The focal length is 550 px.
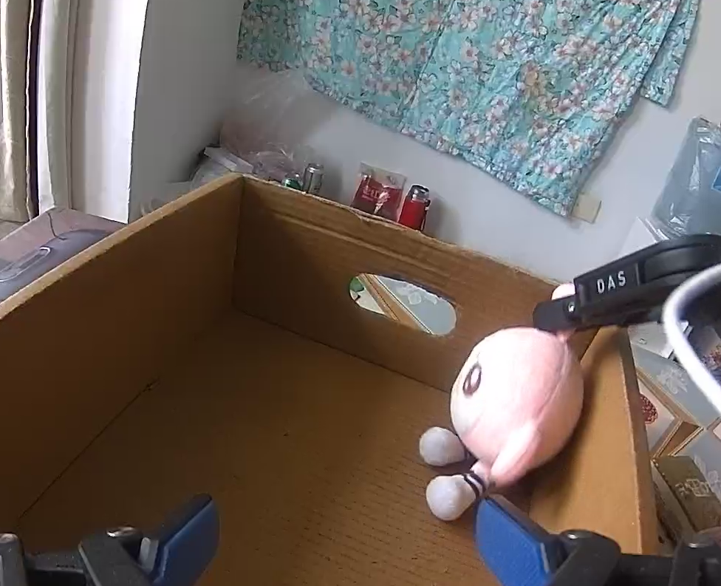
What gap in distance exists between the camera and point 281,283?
0.409 m

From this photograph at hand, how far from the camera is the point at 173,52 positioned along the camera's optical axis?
4.698ft

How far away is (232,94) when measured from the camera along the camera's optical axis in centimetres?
185.7

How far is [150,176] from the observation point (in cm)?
156.1

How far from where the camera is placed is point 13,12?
114.3 cm

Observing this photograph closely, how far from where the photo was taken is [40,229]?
638mm

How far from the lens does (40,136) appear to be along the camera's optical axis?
4.474 ft

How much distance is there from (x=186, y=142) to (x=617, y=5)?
1425mm

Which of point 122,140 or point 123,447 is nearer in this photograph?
point 123,447

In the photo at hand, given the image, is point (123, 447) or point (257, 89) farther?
point (257, 89)

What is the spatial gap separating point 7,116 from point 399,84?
1.204 metres

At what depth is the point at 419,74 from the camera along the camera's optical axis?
1683mm

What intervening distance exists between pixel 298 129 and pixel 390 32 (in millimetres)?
468

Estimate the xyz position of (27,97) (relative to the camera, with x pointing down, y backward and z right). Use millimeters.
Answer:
(-595, -1308, -935)

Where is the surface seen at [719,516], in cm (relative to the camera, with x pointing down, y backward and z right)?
(16.3, -34.0, 28.4)

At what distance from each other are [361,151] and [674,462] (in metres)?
1.623

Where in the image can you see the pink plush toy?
(517, 405)

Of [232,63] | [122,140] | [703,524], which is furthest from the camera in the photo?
[232,63]
